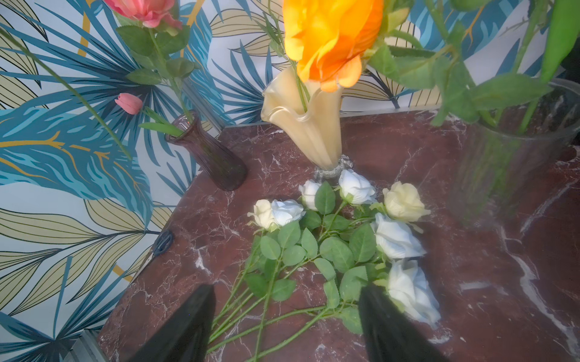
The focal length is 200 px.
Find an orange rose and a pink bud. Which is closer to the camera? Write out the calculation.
Orange rose: pixel (331, 28), depth ≈ 10.5 cm
Pink bud: pixel (130, 102), depth ≈ 43.2 cm
Depths: 10.5 < 43.2
Closer to the camera: orange rose
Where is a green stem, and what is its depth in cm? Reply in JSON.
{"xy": [117, 141], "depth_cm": 56.8}
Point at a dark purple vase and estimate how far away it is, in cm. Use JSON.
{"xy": [226, 169], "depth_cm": 56.8}
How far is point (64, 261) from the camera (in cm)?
52.0
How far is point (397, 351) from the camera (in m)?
0.065
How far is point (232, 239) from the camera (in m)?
0.512
